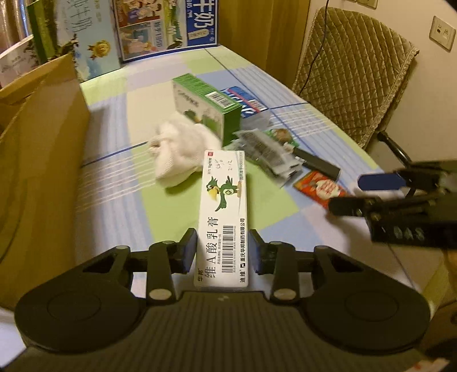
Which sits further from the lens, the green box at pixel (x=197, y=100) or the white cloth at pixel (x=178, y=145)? The green box
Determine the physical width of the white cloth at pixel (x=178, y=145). 6.6 centimeters
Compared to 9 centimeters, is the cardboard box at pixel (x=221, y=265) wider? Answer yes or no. No
